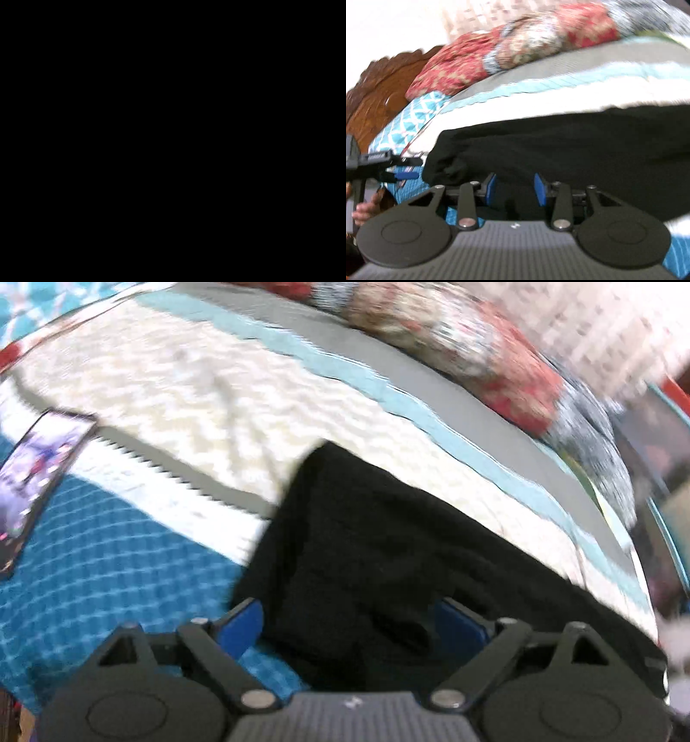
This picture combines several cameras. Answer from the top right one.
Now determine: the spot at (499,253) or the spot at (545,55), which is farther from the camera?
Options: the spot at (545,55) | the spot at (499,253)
the spot at (545,55)
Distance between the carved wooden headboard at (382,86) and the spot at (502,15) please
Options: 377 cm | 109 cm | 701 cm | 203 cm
109 cm
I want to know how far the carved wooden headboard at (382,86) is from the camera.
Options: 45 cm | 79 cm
79 cm
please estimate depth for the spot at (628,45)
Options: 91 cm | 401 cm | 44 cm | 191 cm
44 cm
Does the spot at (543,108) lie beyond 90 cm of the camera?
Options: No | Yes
No
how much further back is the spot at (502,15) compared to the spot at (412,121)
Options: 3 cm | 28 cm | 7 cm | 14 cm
28 cm
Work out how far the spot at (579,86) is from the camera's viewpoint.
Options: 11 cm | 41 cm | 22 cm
41 cm
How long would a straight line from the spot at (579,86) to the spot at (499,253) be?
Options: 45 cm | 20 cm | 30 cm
45 cm
